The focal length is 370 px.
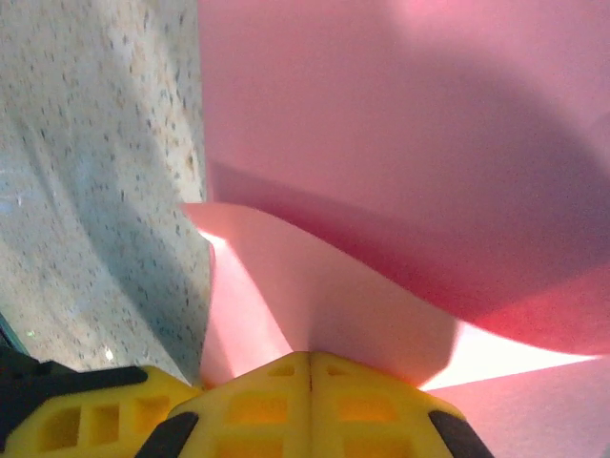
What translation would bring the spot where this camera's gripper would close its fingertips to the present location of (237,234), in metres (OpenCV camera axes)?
(-0.020, -0.034, 0.008)

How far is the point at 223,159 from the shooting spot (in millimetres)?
101

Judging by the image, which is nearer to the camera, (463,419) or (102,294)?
(463,419)

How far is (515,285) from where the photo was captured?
0.206 feet

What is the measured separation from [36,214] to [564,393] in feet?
0.806

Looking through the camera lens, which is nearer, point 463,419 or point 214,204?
point 463,419

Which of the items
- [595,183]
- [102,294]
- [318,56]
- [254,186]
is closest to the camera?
[595,183]

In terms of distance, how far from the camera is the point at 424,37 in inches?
2.47

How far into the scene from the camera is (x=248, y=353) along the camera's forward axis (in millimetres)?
111

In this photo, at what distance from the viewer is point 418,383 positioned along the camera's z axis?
0.248ft

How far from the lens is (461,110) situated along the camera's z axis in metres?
0.062

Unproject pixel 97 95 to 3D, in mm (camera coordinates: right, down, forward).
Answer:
(-76, -50, 135)

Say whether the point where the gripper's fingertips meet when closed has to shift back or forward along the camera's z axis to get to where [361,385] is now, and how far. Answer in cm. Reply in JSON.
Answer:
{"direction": "back", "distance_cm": 2.1}

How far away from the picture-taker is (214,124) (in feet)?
0.327

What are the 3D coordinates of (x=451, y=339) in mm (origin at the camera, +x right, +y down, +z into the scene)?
(27, 20, 69)

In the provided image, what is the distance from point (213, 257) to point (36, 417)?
63 millimetres

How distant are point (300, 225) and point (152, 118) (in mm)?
64

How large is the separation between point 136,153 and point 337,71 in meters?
0.084

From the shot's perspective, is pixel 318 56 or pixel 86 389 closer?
pixel 318 56

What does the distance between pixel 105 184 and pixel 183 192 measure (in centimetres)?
5.3

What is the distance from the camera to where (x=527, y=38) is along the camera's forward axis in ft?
0.178

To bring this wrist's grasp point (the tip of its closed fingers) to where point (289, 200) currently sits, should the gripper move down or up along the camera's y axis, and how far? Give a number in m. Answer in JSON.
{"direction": "up", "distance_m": 0.042}

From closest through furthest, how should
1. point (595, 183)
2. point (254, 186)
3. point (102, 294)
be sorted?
1. point (595, 183)
2. point (254, 186)
3. point (102, 294)

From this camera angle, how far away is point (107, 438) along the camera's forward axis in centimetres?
10.2

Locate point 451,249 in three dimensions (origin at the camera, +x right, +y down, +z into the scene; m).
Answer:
(0.027, 0.003, 0.068)

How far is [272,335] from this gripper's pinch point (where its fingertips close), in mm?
16
